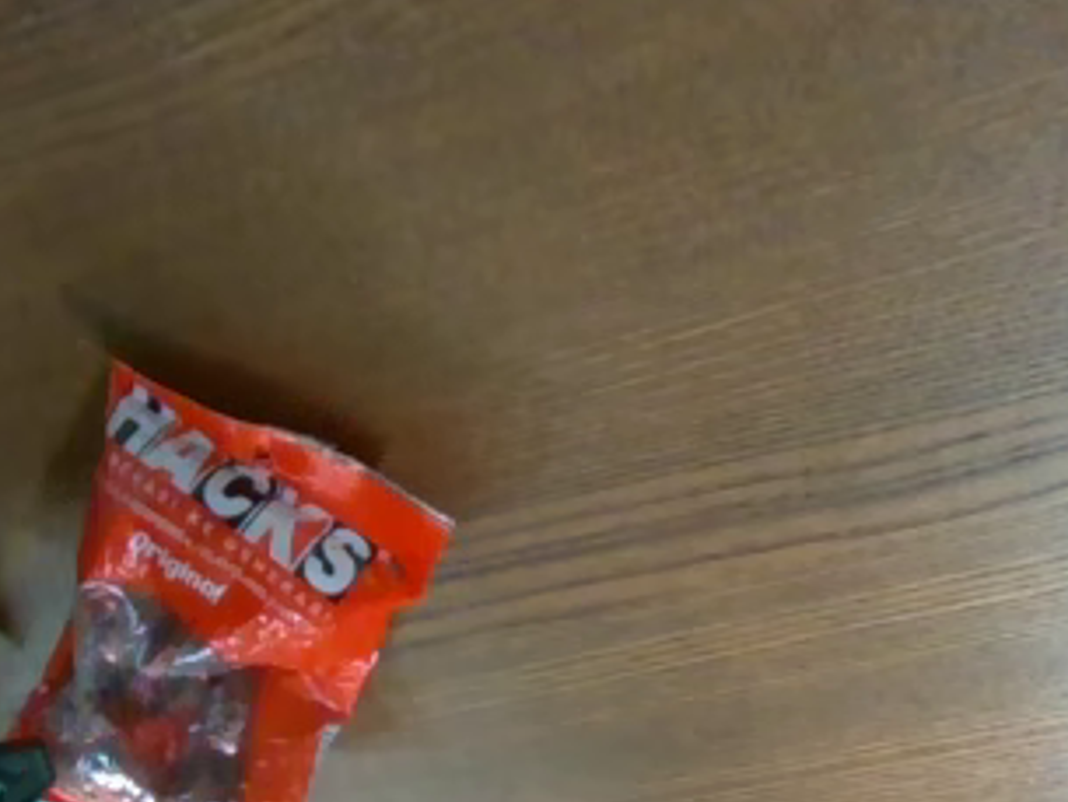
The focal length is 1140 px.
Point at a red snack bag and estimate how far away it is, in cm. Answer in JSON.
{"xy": [257, 558], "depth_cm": 32.0}
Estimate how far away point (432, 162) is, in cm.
30.1
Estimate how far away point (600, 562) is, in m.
0.331
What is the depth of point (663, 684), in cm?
34.1
